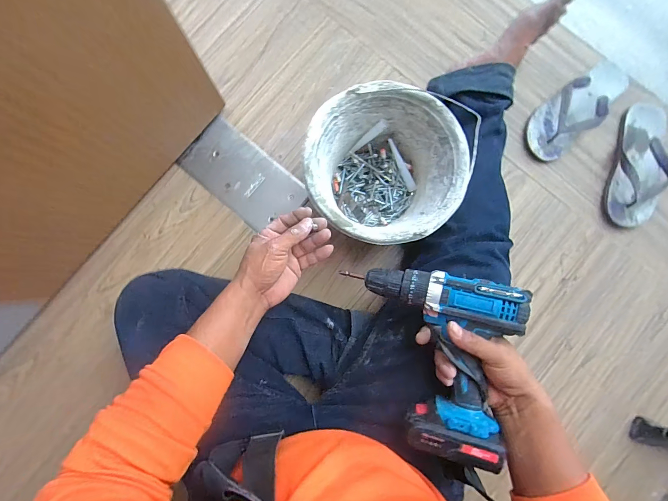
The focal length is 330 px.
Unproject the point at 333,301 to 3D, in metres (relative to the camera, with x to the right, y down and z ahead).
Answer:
(-0.002, 0.098, 0.621)

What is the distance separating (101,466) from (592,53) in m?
0.970

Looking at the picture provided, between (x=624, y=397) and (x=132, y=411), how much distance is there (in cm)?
79.7

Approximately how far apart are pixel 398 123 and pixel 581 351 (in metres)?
0.542

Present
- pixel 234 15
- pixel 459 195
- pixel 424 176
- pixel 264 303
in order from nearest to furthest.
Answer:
1. pixel 264 303
2. pixel 459 195
3. pixel 424 176
4. pixel 234 15

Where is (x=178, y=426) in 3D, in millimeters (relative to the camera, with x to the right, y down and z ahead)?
(-160, 182, 338)

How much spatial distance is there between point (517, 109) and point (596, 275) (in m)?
0.358

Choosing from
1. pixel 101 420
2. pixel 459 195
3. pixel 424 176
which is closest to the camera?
pixel 101 420

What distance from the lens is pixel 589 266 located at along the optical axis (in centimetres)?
62.7

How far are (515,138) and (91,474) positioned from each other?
31.10 inches

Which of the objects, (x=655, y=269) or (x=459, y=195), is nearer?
(x=459, y=195)

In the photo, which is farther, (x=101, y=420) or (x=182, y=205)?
(x=182, y=205)

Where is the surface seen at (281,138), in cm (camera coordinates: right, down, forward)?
(-10.5, -22.4, 64.9)

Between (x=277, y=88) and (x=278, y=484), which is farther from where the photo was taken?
(x=277, y=88)

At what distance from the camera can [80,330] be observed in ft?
1.974

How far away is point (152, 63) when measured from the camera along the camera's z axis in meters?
0.446

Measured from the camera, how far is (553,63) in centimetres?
65.2

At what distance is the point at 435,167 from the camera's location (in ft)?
1.823

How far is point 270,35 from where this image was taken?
2.159 ft

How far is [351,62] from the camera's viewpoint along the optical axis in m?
0.662

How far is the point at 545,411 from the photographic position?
1.211ft

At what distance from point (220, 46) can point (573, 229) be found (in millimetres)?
779

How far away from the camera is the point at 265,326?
1.727ft
